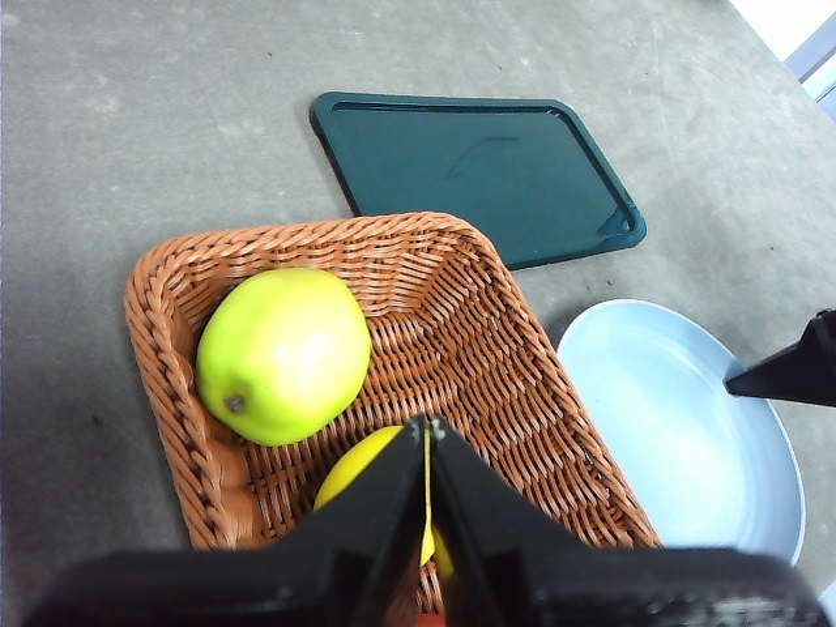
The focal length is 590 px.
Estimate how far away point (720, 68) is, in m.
0.80
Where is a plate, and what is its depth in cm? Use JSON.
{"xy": [653, 433], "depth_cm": 41.3}
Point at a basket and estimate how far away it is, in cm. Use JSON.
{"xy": [457, 250], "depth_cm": 34.6}
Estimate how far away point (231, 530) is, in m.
0.21
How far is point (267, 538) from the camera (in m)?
0.26
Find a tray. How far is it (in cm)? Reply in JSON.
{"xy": [477, 171], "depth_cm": 47.2}
